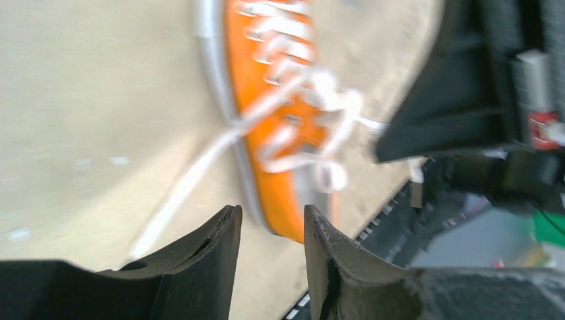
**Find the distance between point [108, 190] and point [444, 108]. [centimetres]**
22.5 cm

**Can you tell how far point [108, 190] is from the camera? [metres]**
0.199 m

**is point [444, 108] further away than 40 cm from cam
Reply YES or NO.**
NO

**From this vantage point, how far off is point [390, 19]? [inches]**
13.2 in

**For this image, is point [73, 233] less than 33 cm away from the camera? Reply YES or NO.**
YES

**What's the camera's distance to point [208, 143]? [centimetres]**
23.5 cm

